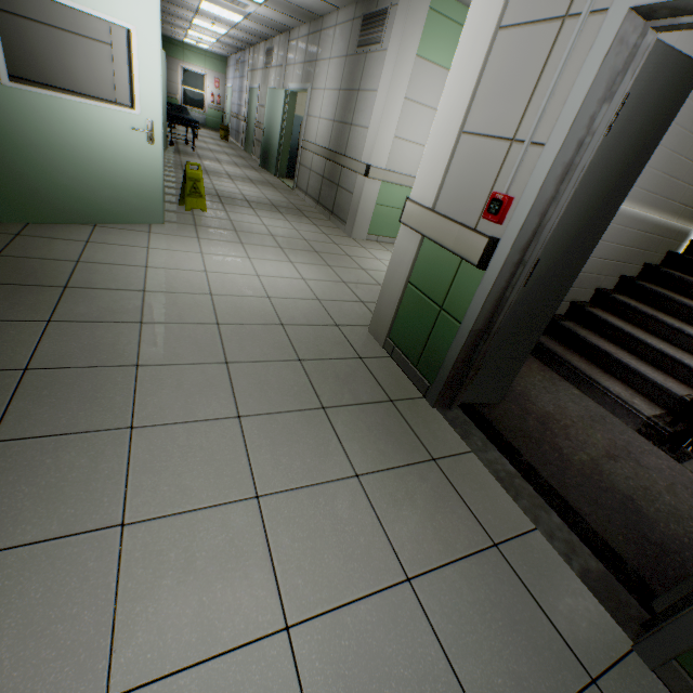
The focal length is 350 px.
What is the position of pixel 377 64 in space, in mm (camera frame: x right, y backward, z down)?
(459, -5156, -4198)

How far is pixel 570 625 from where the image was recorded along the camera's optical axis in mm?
1389

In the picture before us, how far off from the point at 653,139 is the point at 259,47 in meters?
13.9

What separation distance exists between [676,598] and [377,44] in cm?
671

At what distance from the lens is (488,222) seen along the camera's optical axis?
1.98 metres

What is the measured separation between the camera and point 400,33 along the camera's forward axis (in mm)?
4613

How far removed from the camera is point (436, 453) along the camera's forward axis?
203cm

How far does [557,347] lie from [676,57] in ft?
7.89

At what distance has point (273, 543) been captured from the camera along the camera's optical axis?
138cm

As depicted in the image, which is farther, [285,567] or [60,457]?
[60,457]

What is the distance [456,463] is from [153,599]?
60.6 inches

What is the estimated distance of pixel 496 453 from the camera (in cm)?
216

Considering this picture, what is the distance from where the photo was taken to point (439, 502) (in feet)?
5.69

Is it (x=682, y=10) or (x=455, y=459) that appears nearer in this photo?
(x=682, y=10)

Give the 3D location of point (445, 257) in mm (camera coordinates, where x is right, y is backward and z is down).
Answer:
(655, -2291, -591)

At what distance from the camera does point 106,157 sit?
340cm

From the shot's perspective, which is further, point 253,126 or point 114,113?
point 253,126

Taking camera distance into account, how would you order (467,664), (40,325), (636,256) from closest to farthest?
(467,664)
(40,325)
(636,256)

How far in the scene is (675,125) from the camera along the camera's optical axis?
292cm

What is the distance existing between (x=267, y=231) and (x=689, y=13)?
451 cm

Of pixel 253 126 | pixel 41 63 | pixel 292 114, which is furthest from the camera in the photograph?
pixel 253 126

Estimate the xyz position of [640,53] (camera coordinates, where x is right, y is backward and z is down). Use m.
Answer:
(1.23, -1.45, -1.22)

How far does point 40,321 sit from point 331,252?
346 centimetres
